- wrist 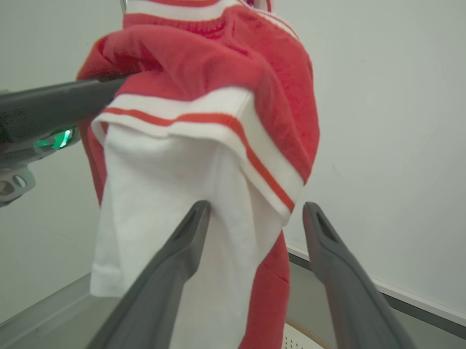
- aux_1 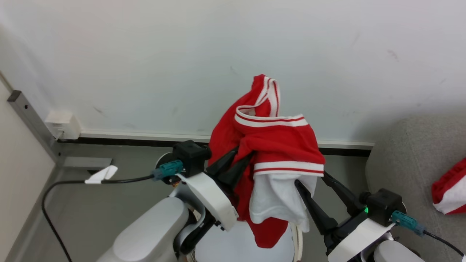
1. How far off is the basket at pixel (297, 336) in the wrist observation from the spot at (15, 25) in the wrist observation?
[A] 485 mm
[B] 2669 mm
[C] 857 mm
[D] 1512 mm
[C] 857 mm
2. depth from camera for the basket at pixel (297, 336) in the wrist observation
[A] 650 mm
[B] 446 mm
[B] 446 mm
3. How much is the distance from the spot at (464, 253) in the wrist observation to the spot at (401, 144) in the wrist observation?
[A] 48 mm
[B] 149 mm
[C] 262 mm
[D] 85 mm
[C] 262 mm
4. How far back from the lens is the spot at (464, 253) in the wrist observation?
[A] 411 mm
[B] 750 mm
[A] 411 mm
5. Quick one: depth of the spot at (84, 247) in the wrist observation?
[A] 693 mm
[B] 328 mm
[A] 693 mm
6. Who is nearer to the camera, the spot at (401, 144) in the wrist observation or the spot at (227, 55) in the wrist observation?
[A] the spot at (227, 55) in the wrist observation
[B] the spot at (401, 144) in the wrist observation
[A] the spot at (227, 55) in the wrist observation
